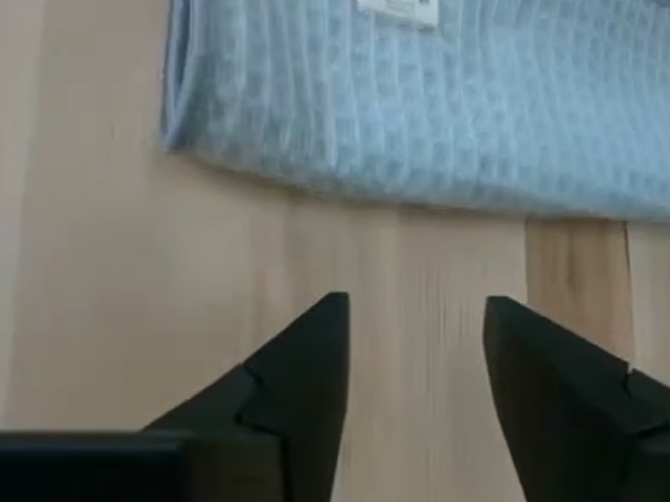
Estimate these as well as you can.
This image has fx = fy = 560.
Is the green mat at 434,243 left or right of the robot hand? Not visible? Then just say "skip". skip
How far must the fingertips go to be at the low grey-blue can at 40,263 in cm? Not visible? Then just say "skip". skip
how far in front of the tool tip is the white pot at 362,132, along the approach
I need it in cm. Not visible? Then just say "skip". skip
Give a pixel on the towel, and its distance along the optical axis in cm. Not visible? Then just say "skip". 540,83, 17 cm
